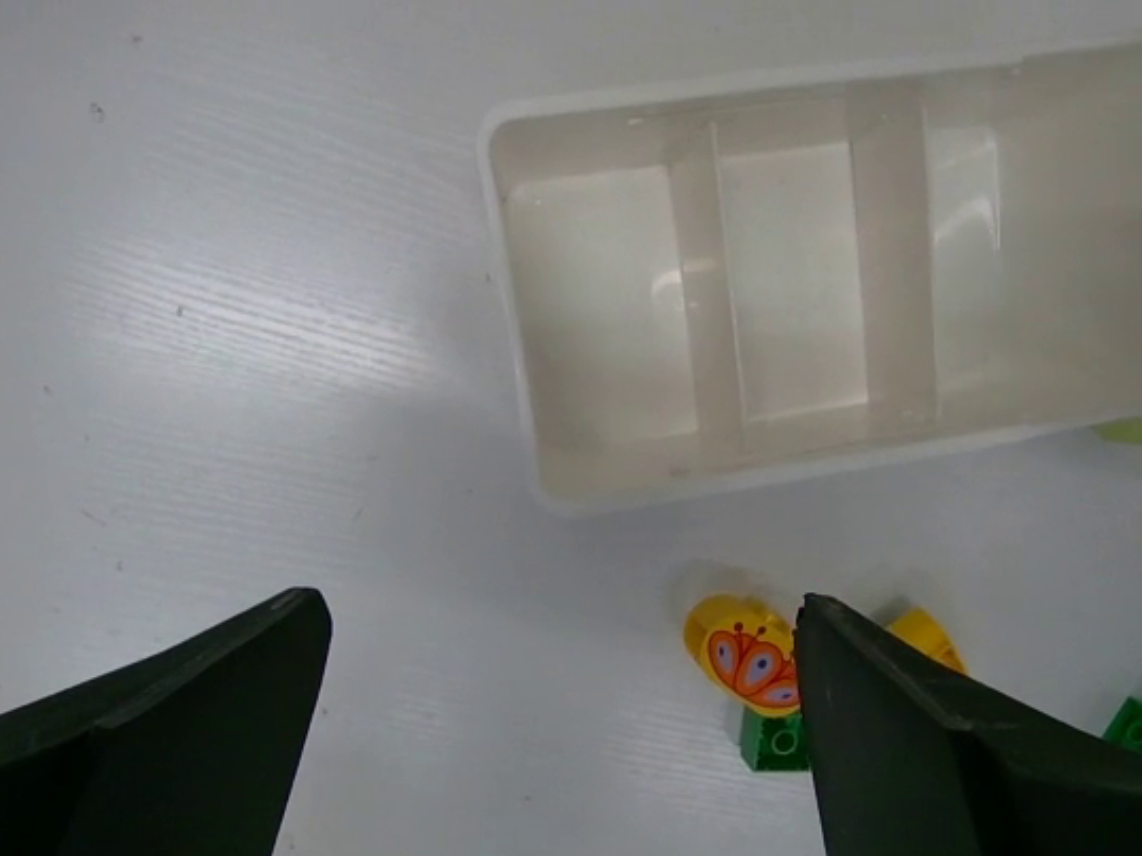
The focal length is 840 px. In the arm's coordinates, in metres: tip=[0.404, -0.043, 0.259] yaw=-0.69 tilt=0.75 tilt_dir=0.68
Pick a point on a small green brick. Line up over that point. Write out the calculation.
Small green brick: at (773, 742)
Going straight down, the gripper lands at: (478, 472)
Gap right in the image ~ 0.143 m
Gap up in the image ~ -0.136 m
Image right, in the arm's axes = (cos(yaw), sin(yaw)) = (cos(-0.69), sin(-0.69)) = (0.771, -0.637)
Image up, in the arm's axes = (-sin(yaw), cos(yaw)) = (0.637, 0.771)
Move = gap right * image right + gap up * image up = 0.143 * (0.771, -0.637) + (-0.136) * (0.637, 0.771) = (0.024, -0.196) m
Goal = tip + move = (0.404, -0.043) + (0.024, -0.196) = (0.428, -0.239) m
Distance to move = sqrt(0.024**2 + (-0.196)**2) = 0.197 m
Lined up before moving (within 0.02 m)? 0.197 >= 0.02, so no
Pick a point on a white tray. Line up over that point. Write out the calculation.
White tray: at (773, 277)
Going straight down, the gripper lands at: (478, 472)
Gap right in the image ~ 0.137 m
Gap up in the image ~ 0.090 m
Image right, in the arm's axes = (cos(yaw), sin(yaw)) = (cos(-0.69), sin(-0.69)) = (0.771, -0.637)
Image up, in the arm's axes = (-sin(yaw), cos(yaw)) = (0.637, 0.771)
Move = gap right * image right + gap up * image up = 0.137 * (0.771, -0.637) + 0.090 * (0.637, 0.771) = (0.163, -0.018) m
Goal = tip + move = (0.404, -0.043) + (0.163, -0.018) = (0.567, -0.061) m
Distance to move = sqrt(0.163**2 + (-0.018)**2) = 0.164 m
Lined up before moving (within 0.02 m)? 0.164 >= 0.02, so no
